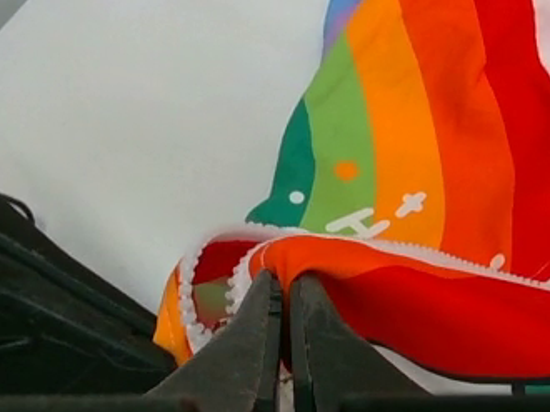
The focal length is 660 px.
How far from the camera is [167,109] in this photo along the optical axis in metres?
0.493

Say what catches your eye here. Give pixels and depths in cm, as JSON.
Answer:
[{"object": "jacket", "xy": [469, 99], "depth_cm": 34.4}]

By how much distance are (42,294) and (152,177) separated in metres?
0.324

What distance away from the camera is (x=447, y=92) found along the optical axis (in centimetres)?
35.1

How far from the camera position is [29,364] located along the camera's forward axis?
6.02 inches

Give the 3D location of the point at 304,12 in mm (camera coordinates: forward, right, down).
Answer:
(479, 22, -143)

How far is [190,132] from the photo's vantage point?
473 millimetres

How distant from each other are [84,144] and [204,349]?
44.1 cm

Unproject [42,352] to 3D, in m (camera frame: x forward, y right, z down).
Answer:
(0.152, -0.053, 0.033)

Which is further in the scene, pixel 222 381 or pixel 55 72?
pixel 55 72

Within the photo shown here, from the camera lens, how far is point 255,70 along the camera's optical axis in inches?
18.60

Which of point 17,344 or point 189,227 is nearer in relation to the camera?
point 17,344

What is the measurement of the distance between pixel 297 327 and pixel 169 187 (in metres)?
0.356

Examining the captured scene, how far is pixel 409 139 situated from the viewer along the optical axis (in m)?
0.358

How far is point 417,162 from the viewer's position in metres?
0.354

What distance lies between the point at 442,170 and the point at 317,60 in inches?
5.85

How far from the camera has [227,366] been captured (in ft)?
0.300

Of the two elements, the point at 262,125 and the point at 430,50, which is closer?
the point at 430,50
